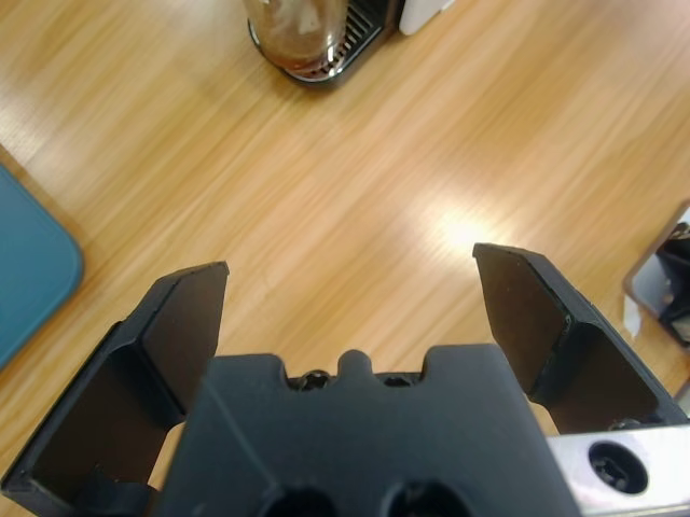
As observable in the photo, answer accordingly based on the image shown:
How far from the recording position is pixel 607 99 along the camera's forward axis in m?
0.27

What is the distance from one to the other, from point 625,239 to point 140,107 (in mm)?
418

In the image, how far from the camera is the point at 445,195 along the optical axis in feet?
0.87

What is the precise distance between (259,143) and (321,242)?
94 millimetres

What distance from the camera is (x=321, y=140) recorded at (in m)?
0.26

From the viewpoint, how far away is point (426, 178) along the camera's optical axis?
0.869ft

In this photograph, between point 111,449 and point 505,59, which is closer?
point 111,449

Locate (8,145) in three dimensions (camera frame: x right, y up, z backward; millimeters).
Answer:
(-275, 107, -245)

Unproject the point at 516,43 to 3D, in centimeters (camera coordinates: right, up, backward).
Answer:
(14.1, 20.1, -26.9)

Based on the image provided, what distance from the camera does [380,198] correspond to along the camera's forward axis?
10.35 inches

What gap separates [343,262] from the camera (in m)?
0.26

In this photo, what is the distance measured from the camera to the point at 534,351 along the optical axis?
0.09m

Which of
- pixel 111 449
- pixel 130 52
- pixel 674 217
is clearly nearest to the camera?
pixel 111 449

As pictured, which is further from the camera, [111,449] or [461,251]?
[461,251]

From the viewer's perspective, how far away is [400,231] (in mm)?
264

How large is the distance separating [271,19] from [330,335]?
0.21 meters

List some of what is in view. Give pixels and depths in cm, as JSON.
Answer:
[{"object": "dark drip grille", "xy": [345, 44], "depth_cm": 23.6}, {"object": "coffee", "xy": [297, 49], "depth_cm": 21.1}]

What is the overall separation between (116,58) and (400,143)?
0.24m
